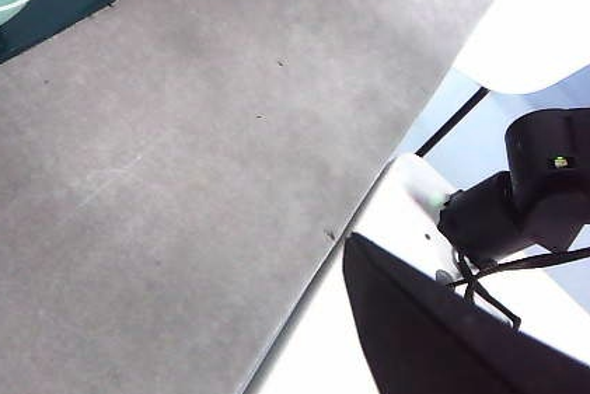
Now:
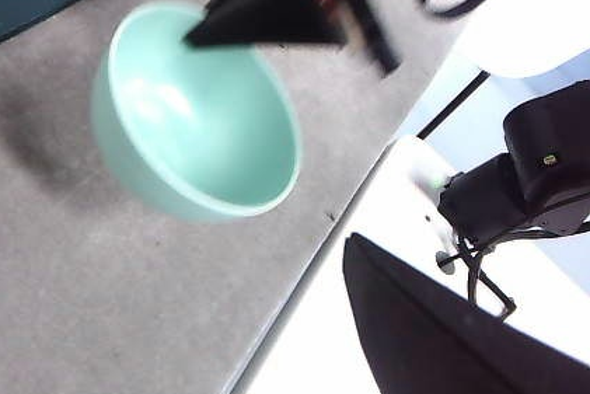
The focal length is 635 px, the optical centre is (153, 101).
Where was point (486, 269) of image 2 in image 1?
[488, 287]
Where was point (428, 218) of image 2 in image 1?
[427, 236]
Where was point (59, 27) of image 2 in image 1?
[60, 47]
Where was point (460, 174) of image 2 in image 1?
[459, 192]
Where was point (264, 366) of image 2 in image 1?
[264, 387]
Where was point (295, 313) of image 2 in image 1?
[295, 333]
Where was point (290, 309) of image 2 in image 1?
[291, 329]
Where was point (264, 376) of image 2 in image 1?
out of view
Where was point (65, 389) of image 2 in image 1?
out of view
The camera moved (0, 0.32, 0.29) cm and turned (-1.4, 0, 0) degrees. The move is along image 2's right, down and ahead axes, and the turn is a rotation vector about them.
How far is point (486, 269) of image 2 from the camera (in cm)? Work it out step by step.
In image 1: (488, 287)
Lens distortion: small
With the camera's turn undone = (488, 287) rotated by (1.4, 0, 0) degrees = (486, 270)
Shift in y = 270 - 269 = 1 px, too small to triangulate
Estimated depth ≈ 53.3 cm
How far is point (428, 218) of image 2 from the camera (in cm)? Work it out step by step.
In image 1: (427, 236)
Lens distortion: small
With the camera's turn undone = (427, 236) rotated by (1.4, 0, 0) degrees = (426, 220)
Shift in x = 426 - 428 = -2 px, too small to triangulate
Estimated depth ≈ 53.5 cm
